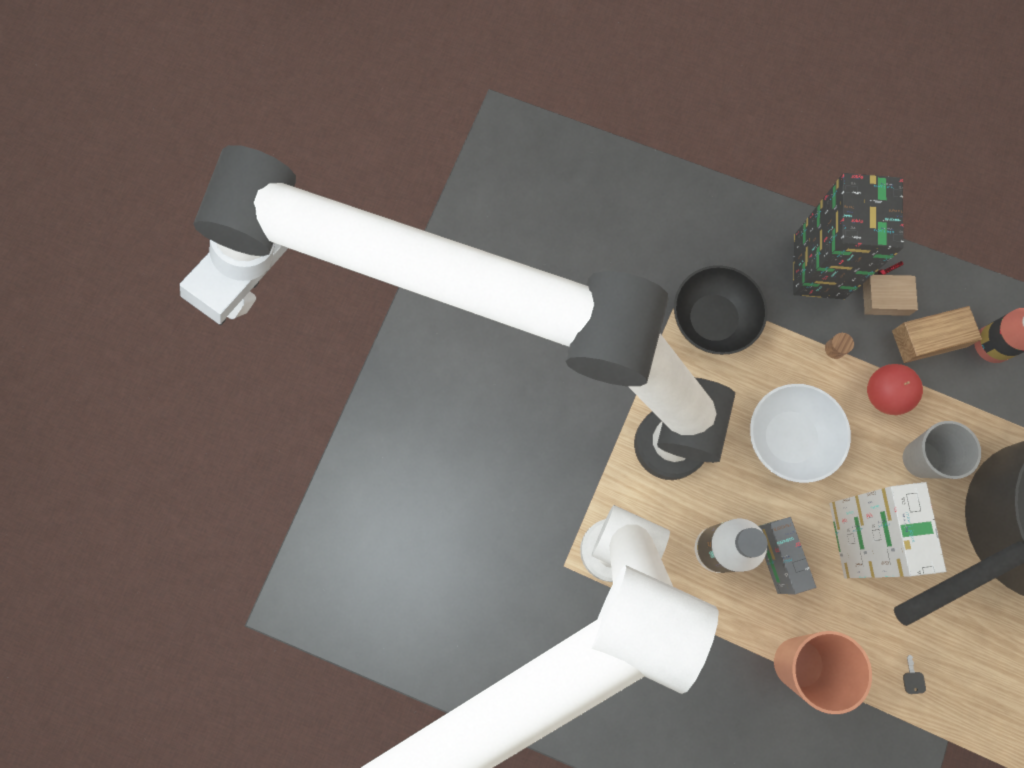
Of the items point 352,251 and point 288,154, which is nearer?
point 352,251

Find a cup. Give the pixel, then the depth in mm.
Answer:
(943,452), 1068 mm

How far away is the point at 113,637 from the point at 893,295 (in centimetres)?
158.2

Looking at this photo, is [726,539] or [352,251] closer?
[352,251]

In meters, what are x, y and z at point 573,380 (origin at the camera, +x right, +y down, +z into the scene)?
(0.077, -0.004, 1.106)

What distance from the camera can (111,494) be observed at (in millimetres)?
1848

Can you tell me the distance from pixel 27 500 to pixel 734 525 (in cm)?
155.0

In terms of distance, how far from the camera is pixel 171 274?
1959mm

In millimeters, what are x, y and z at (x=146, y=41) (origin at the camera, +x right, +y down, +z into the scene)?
(-868, -814, 2091)

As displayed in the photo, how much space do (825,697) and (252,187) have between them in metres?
0.789

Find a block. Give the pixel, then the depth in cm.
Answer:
(936, 334), 107.8 cm

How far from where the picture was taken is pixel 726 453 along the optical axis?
108.2 cm

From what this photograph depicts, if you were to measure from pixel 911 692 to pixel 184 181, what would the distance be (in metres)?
1.766

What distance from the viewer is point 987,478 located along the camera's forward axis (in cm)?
103.2

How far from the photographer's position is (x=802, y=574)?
98.1cm

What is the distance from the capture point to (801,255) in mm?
1107

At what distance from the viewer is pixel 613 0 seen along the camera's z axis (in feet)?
6.930

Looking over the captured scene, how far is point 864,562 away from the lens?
38.65 inches

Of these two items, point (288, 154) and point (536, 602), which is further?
point (288, 154)
